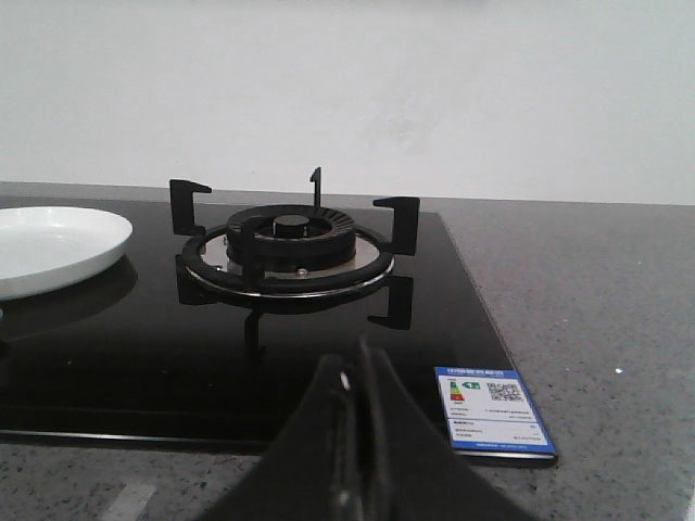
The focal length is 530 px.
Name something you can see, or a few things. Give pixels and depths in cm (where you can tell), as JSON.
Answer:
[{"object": "black glass hob", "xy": [130, 347]}, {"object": "small sticker", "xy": [495, 409], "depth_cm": 26.6}]

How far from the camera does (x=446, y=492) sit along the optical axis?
66mm

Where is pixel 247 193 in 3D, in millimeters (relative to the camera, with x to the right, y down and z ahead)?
(-129, -72, 711)

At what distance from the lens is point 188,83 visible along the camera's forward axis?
681 mm

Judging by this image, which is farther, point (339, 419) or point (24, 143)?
point (24, 143)

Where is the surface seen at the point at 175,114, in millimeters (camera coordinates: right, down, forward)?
(-219, -173, 696)

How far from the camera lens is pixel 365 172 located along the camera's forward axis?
716 mm

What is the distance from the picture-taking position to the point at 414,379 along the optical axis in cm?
29.0

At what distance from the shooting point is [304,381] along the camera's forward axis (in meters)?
0.286

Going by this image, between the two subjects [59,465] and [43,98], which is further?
[43,98]

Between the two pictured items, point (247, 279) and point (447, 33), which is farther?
point (447, 33)

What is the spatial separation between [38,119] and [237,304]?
0.510 m

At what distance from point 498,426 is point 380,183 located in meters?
0.498

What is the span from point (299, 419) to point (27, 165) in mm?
780

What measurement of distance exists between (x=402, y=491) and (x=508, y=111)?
67.9 cm

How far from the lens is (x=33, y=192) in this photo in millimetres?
681

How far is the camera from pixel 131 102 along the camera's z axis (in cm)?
69.3

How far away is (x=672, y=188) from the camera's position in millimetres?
711
